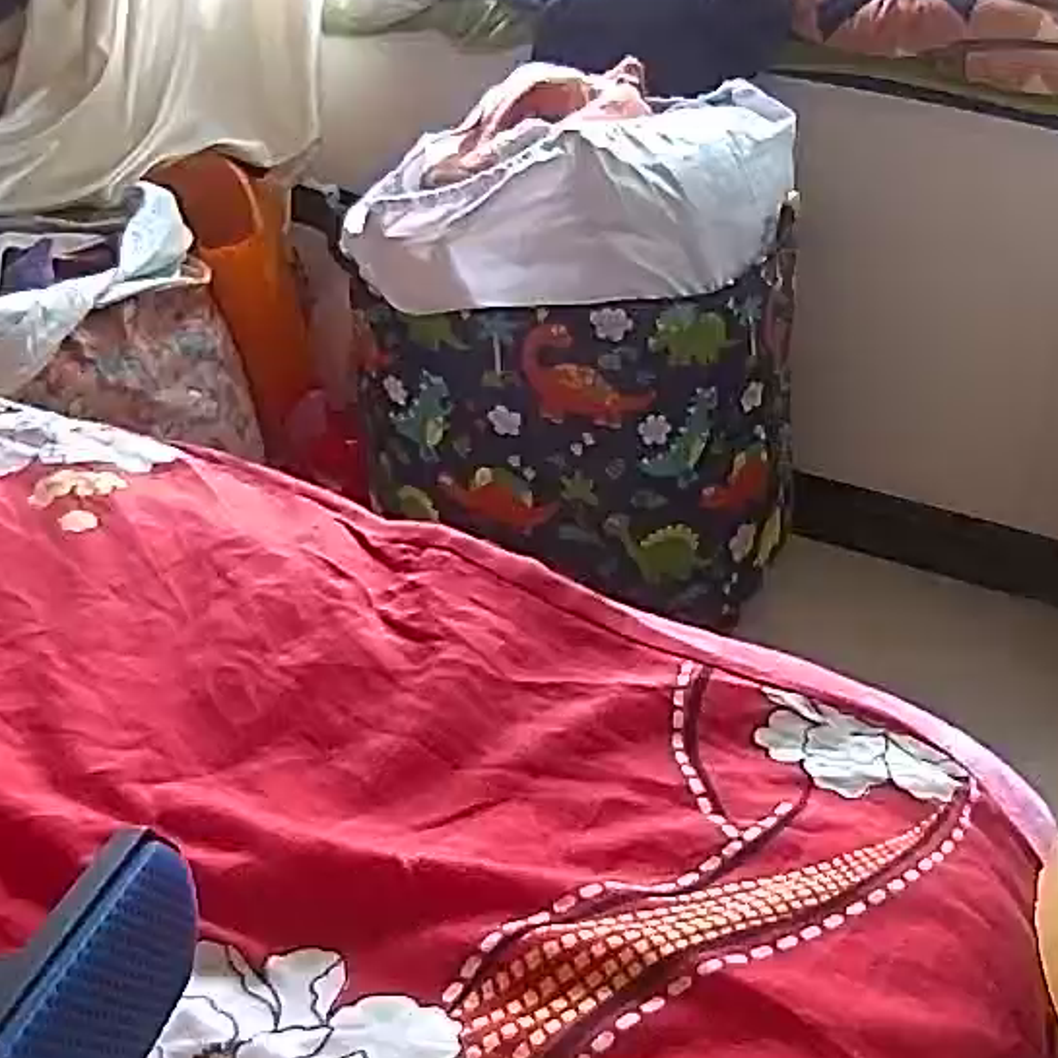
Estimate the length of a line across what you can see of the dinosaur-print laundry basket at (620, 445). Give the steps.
Real span ~ 49.3 cm
Edge pixels: (368, 437), (788, 413)
Span in pixels = sqrt((788 - 368)**2 + (437 - 413)**2) = 421 px
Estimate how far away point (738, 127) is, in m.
1.28
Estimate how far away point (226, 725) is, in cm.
37.4
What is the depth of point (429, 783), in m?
0.38
